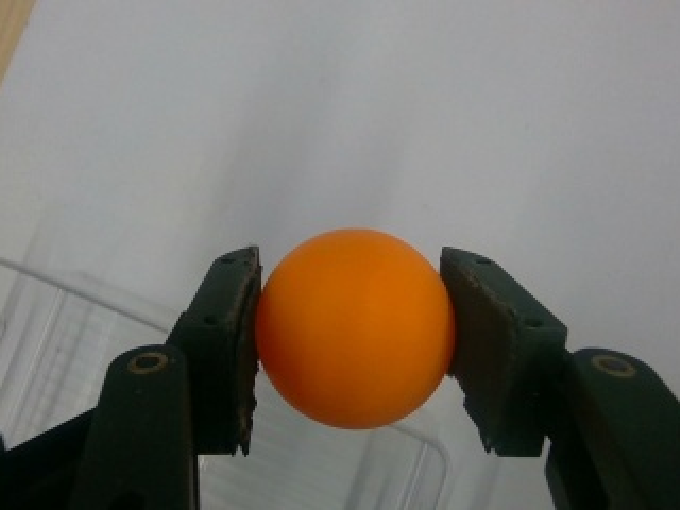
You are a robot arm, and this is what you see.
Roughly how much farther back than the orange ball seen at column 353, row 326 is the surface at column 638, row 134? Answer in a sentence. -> The surface at column 638, row 134 is farther from the camera than the orange ball seen at column 353, row 326 by 17.7 centimetres.
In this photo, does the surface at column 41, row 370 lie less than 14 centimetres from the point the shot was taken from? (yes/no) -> No.
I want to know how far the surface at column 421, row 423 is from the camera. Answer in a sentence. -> The z-distance from the camera to the surface at column 421, row 423 is 25.2 centimetres.
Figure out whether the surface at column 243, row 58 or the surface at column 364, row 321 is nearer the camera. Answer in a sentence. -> Measured from the camera, the closer of the surface at column 364, row 321 and the surface at column 243, row 58 is the surface at column 364, row 321.
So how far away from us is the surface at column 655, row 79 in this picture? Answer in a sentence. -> Measured from the camera, the surface at column 655, row 79 is 26.1 centimetres away.
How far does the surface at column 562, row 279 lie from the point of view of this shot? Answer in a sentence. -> From the viewpoint of this photo, the surface at column 562, row 279 is 25.2 centimetres away.
